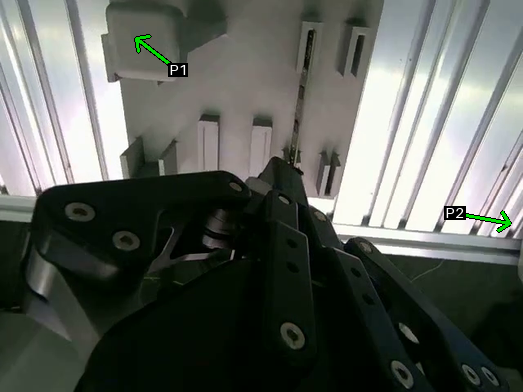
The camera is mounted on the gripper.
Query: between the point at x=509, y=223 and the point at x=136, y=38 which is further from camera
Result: point at x=509, y=223
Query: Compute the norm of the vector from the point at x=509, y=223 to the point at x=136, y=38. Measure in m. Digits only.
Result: 0.393
